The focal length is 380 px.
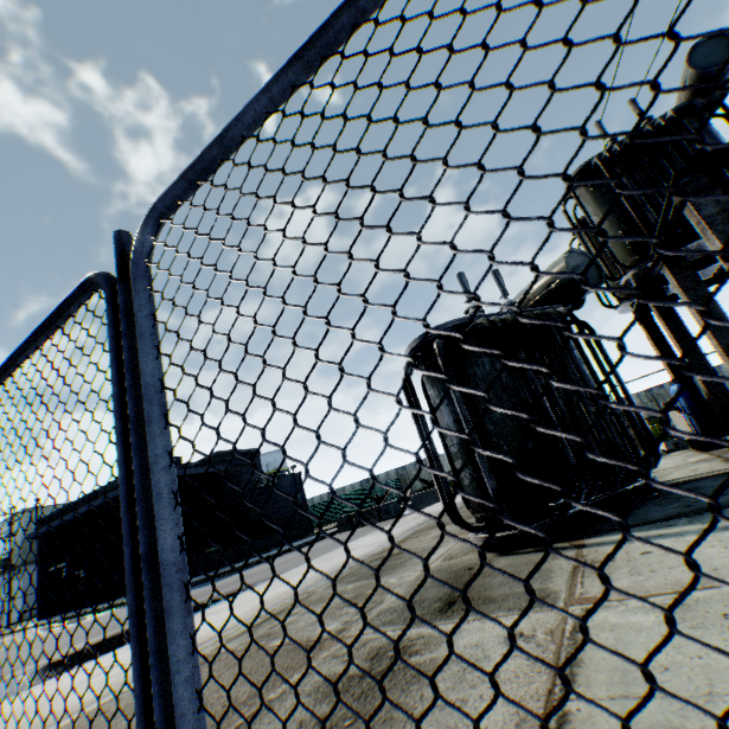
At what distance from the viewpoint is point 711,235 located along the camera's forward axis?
4.54m

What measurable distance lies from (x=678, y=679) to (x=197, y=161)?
265cm

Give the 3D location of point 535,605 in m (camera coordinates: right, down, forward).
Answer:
(1.21, 1.71, 2.71)

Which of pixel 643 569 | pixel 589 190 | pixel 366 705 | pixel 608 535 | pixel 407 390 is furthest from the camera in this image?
pixel 589 190

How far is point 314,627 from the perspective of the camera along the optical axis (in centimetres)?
386

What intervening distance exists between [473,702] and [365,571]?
461 cm

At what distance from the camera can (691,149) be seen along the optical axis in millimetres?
7844

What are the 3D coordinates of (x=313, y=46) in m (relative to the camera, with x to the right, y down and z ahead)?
(-0.14, -0.85, 1.01)

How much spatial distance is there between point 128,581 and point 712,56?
12.2 m

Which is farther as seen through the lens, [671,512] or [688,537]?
[671,512]

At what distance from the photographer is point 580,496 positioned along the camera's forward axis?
4320 millimetres

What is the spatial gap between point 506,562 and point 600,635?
212cm

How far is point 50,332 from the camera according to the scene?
1744 millimetres

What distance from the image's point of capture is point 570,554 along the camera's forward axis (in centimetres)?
363

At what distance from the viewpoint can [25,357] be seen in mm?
1861

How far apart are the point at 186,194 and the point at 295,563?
544 inches

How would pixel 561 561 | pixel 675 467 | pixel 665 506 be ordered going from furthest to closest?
pixel 675 467
pixel 665 506
pixel 561 561

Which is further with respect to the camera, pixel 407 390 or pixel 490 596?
pixel 407 390

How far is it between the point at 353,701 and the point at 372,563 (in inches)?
187

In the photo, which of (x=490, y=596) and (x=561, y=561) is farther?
(x=561, y=561)

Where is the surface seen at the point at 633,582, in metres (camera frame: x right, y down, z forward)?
(1.81, 1.47, 2.57)

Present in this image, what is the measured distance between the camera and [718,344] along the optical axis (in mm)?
5987

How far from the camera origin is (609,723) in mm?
1420
